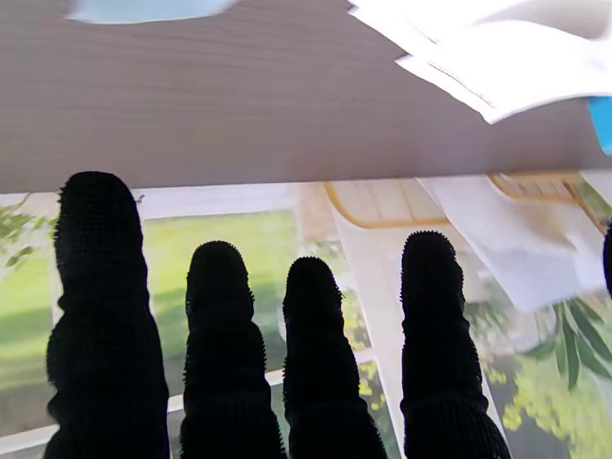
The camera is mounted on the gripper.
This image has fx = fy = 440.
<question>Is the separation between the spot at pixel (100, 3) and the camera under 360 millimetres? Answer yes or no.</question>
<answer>yes</answer>
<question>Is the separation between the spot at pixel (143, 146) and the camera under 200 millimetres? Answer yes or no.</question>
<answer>no</answer>
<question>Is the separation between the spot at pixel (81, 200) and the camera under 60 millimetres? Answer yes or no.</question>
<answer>no</answer>
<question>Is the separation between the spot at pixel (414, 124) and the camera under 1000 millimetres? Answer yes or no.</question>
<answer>yes</answer>
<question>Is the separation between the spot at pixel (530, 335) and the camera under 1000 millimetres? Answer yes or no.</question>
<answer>yes</answer>
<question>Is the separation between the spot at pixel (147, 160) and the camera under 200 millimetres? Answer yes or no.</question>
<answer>no</answer>
